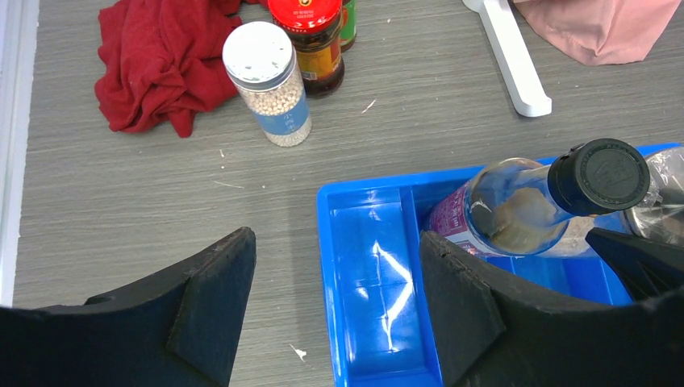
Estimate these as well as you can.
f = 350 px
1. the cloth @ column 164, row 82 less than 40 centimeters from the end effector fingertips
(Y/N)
Y
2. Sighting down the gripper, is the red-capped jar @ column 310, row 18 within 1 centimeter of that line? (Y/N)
N
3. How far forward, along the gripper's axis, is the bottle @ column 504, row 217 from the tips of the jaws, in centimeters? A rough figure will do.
about 4 centimeters
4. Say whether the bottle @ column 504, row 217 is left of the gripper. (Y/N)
N
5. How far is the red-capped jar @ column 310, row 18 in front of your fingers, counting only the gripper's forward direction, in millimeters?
about 228 millimeters
